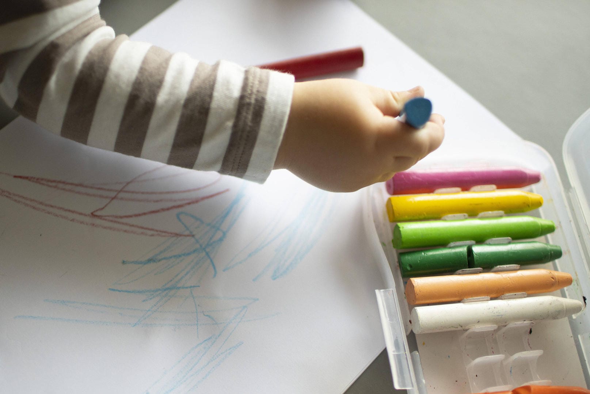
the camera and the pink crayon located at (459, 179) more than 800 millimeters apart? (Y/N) N
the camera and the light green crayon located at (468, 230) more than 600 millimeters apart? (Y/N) N
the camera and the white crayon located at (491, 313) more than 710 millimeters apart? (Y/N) N
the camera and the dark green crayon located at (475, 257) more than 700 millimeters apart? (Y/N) N
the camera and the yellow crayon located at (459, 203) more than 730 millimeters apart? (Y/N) N
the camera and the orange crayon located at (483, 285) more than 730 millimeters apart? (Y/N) N
